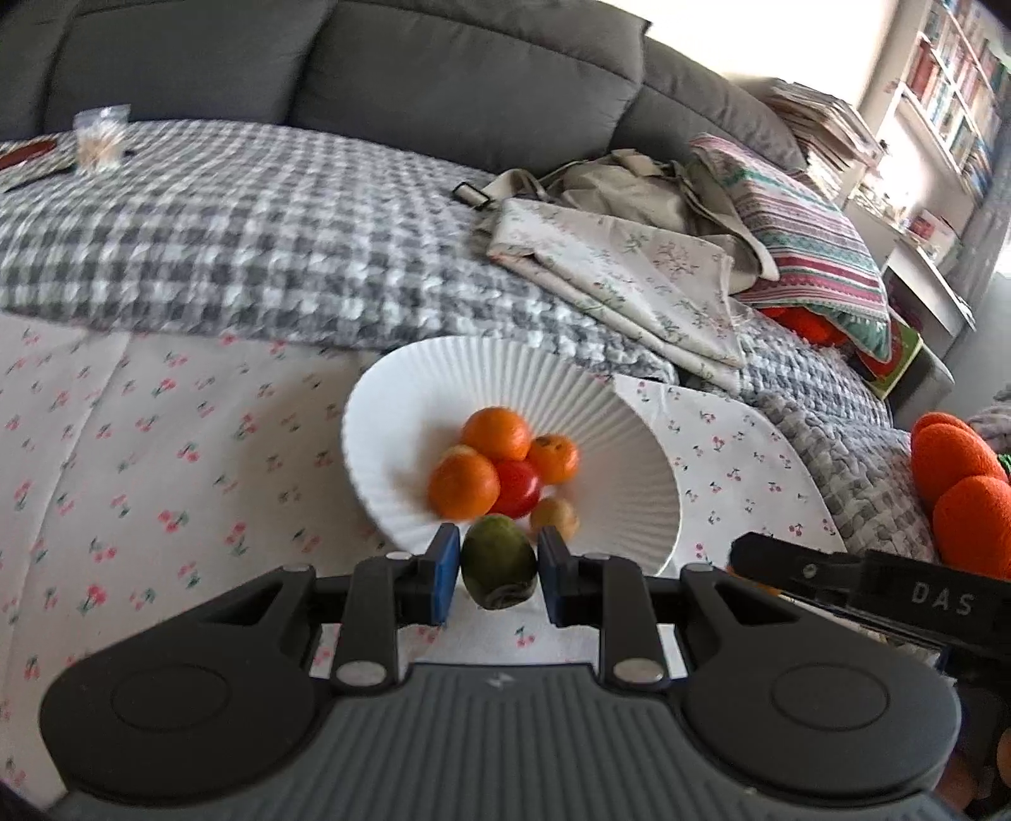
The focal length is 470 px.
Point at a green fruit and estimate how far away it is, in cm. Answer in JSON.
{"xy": [496, 554], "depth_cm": 13.4}
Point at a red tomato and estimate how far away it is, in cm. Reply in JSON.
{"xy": [517, 477], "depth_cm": 26.7}
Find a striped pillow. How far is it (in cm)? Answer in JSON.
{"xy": [829, 275], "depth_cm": 54.3}
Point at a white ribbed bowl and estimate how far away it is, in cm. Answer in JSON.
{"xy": [409, 408], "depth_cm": 29.4}
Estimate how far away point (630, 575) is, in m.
0.093
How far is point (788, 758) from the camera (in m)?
0.038
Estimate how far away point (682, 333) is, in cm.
46.0
